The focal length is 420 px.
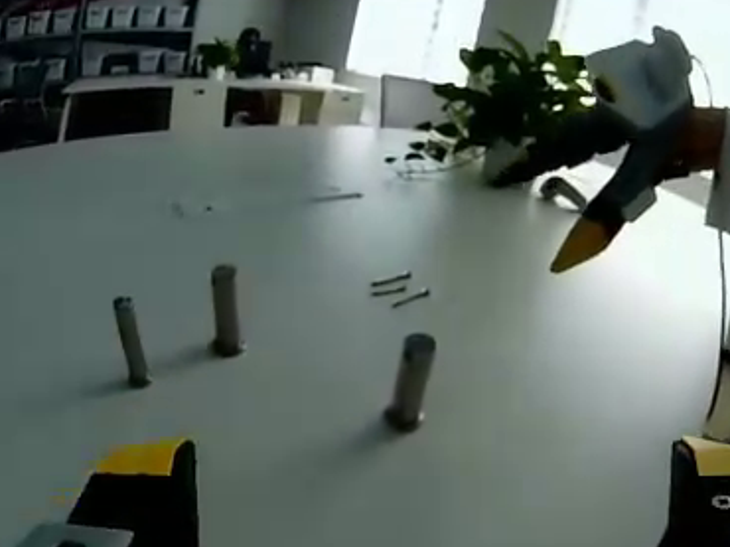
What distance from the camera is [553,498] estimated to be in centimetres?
21.0

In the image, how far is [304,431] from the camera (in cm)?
24.6

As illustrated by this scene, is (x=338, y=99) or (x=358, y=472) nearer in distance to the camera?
(x=358, y=472)

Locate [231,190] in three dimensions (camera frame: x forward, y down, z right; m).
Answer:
(0.614, -0.125, -0.207)

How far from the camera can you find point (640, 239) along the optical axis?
0.73m

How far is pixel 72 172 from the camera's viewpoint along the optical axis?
0.60m

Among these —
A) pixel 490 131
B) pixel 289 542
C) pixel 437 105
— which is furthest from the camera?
pixel 437 105

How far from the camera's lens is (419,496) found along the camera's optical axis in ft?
0.69

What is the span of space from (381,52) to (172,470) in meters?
4.27

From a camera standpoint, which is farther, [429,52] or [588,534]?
[429,52]

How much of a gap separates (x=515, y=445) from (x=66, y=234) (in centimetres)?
52.0

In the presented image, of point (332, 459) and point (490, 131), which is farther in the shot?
point (490, 131)

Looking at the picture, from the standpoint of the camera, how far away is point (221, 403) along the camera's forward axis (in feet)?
0.83

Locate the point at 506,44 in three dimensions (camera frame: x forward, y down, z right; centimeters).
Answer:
(251.1, -162.3, 94.8)

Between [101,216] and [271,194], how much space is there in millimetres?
259

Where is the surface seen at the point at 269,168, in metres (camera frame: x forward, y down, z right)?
(0.744, -0.190, -0.180)

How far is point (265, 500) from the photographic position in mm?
197

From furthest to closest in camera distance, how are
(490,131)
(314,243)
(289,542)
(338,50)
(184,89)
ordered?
(338,50), (184,89), (490,131), (314,243), (289,542)

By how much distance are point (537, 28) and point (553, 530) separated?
2948mm

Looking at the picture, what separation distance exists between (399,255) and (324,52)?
4715 millimetres

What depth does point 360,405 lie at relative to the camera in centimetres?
27.2

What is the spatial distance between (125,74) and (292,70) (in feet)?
7.62

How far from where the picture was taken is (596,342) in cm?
37.2
